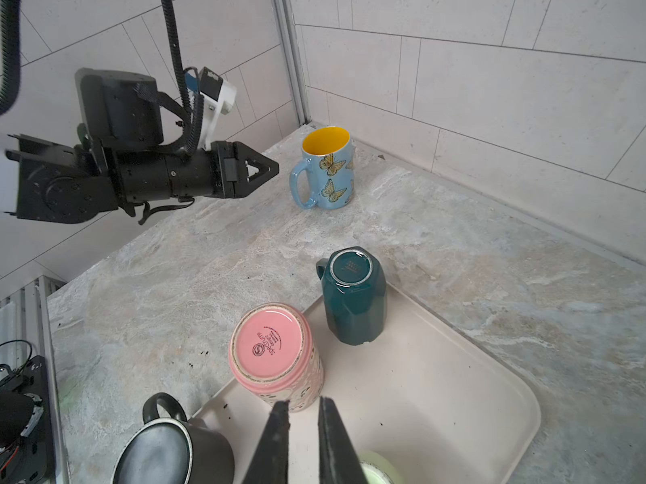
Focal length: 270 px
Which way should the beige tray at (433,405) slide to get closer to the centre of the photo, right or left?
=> left
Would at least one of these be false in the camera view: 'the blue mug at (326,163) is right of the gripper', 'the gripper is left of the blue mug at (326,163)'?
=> no
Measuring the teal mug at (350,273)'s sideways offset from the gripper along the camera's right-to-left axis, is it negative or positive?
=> negative
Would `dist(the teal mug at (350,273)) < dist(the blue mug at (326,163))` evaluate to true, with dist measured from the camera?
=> yes
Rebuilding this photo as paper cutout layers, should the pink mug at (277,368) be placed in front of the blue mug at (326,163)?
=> yes
